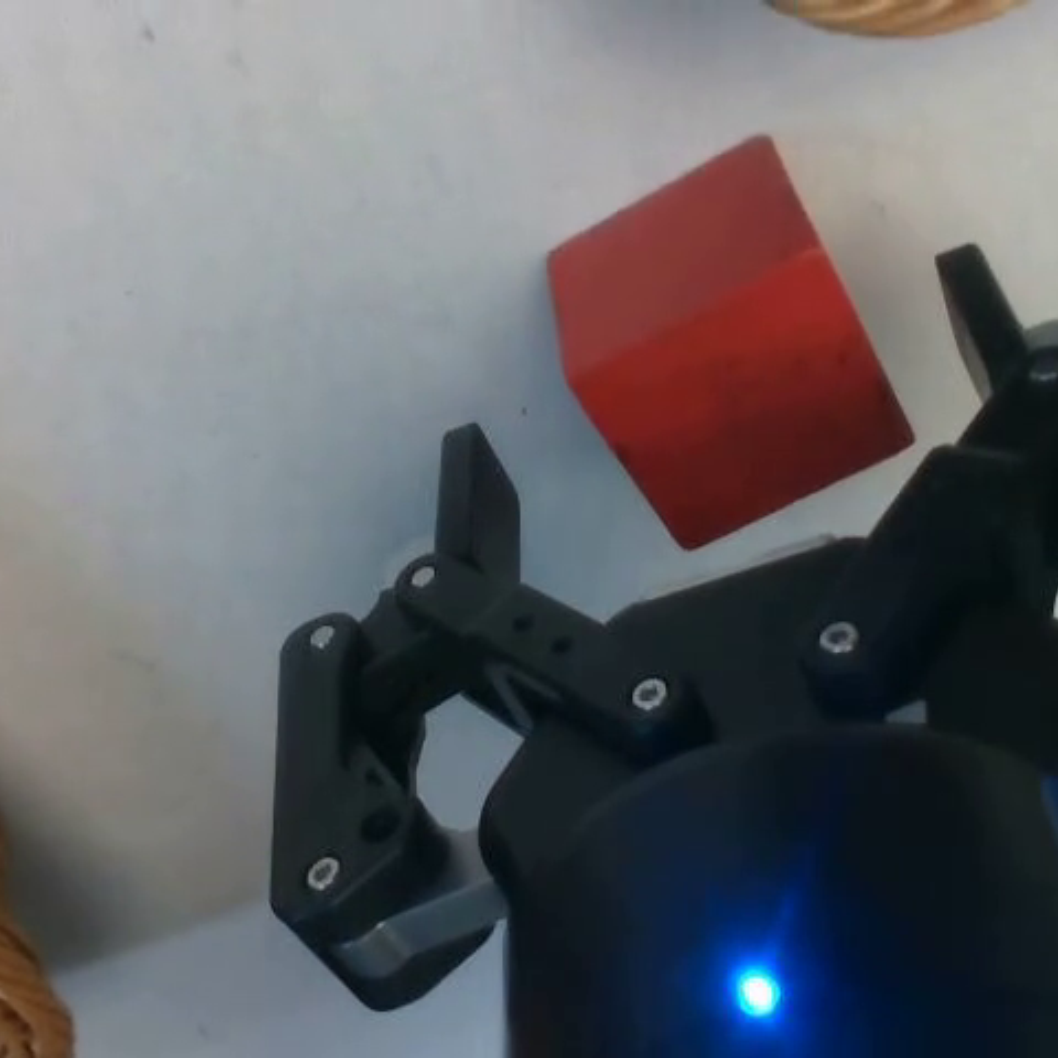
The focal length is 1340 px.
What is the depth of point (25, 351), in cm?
27.8
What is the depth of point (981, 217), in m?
0.277
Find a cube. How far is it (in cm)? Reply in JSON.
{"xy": [724, 340], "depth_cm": 23.2}
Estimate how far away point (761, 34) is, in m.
0.250
